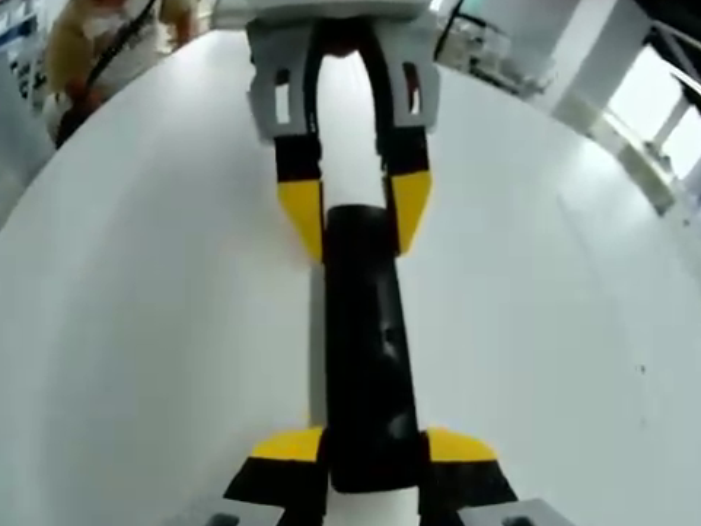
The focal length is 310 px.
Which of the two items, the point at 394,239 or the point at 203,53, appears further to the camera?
the point at 203,53

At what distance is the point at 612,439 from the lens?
140 millimetres

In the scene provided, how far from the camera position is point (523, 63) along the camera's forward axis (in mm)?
2127

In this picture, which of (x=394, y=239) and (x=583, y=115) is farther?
(x=583, y=115)

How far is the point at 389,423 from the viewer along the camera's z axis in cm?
10.5

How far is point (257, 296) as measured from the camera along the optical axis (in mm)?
158

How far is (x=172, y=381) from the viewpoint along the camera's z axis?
4.77 inches

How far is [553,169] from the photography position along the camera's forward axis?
375 mm

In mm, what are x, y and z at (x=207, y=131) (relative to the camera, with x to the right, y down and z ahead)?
(-130, -119, 239)

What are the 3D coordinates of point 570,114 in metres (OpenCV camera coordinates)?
(2.303, -1.647, 2.394)

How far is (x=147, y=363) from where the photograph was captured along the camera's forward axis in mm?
122

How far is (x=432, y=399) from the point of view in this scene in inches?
5.63

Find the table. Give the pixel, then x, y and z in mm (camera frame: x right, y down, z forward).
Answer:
(121, 343), at (-119, 39, 123)

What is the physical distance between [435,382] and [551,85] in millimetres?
3522

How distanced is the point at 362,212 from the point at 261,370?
3.88 inches

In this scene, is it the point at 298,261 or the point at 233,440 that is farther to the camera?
the point at 298,261

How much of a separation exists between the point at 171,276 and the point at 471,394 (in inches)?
7.05

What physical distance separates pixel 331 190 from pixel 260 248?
0.074 meters
